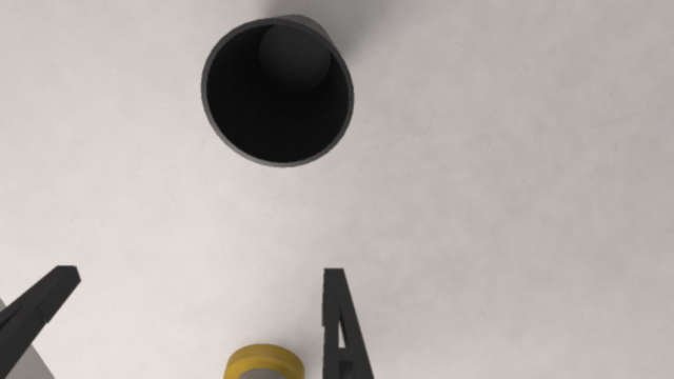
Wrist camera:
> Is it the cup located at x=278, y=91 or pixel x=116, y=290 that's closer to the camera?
The nearer one is the cup located at x=278, y=91.
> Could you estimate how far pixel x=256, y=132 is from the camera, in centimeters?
It's roughly 27.7 centimeters from the lens.
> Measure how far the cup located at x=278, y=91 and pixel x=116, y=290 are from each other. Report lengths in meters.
Best guess: 0.276 meters.
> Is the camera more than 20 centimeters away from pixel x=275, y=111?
yes
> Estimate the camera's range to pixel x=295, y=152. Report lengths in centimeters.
About 26.8 centimeters from the camera.
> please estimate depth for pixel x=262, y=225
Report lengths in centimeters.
40.4 centimeters.
